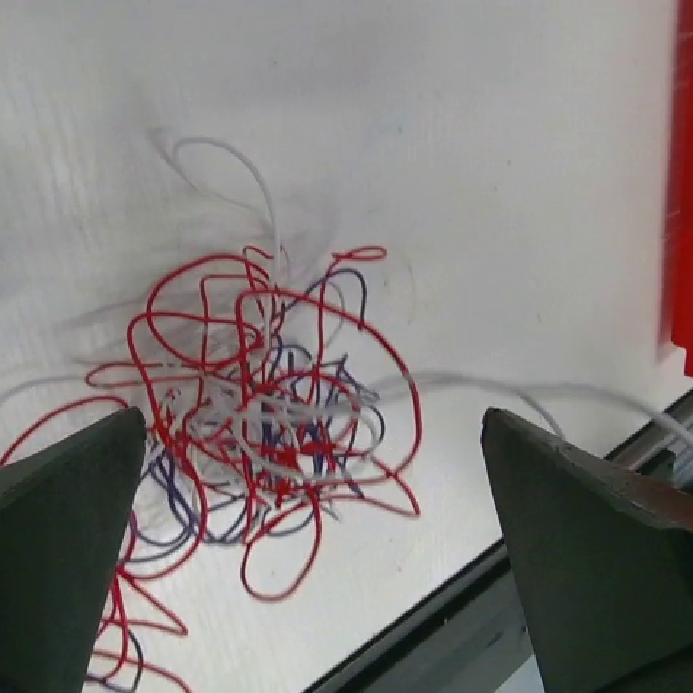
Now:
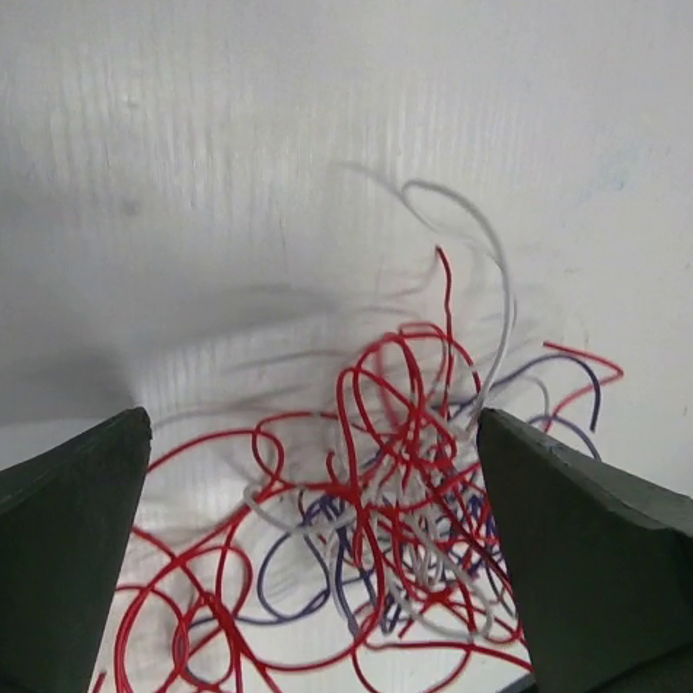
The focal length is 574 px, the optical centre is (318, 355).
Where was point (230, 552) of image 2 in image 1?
hidden
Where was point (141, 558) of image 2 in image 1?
hidden
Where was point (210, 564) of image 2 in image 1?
hidden
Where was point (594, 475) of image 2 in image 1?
on the gripper
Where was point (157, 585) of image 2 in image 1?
hidden
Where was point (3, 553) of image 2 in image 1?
on the gripper
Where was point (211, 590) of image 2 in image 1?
hidden
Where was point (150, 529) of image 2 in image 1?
hidden
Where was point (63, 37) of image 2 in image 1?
out of view
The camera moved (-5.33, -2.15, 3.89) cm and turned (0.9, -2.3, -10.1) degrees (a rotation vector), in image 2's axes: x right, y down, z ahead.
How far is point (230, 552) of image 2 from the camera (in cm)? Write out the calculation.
Same point in image 1: hidden, so can't triangulate
Depth ≈ 19.0 cm
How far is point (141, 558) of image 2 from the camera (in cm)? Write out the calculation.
Same point in image 1: hidden, so can't triangulate
Depth ≈ 17.3 cm
